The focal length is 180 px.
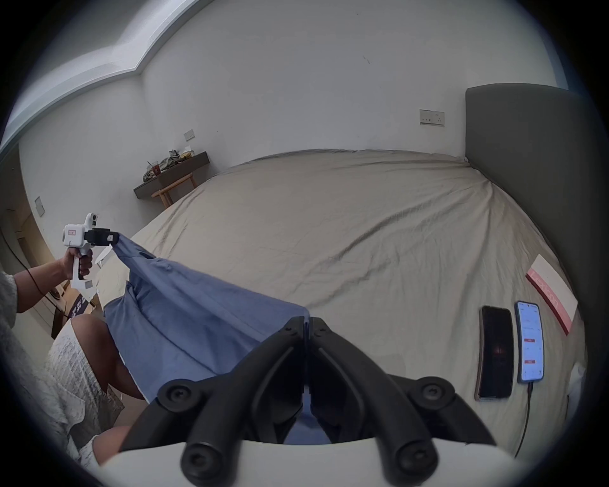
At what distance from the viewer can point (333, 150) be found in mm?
1162

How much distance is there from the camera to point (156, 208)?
1.81 meters

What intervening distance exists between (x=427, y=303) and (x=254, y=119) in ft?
5.19

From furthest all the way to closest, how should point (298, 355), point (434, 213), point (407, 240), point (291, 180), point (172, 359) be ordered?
point (291, 180) > point (434, 213) > point (407, 240) > point (172, 359) > point (298, 355)

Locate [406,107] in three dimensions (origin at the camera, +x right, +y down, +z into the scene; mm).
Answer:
(648, -862, 800)

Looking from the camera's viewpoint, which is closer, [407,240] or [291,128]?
[407,240]

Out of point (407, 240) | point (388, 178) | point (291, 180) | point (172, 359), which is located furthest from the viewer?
point (291, 180)

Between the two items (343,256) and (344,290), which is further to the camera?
(343,256)

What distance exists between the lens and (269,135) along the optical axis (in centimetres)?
126.5

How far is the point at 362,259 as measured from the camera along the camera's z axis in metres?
0.34

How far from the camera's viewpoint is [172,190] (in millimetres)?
1377

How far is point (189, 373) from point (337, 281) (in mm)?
302

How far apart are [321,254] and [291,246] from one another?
77 mm

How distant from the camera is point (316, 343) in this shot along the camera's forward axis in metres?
0.08

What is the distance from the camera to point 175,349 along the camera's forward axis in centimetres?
23.7

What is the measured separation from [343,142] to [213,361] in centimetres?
134.0

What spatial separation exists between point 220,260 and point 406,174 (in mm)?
757

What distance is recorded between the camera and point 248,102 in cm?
110.7

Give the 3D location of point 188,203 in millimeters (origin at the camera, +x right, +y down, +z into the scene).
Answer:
(-699, -245, 929)

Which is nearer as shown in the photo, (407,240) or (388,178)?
(407,240)

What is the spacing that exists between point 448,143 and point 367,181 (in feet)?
2.80

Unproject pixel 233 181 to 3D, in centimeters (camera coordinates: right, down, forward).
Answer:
(-44.0, -38.7, 103.3)

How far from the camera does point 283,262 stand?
38.4 cm
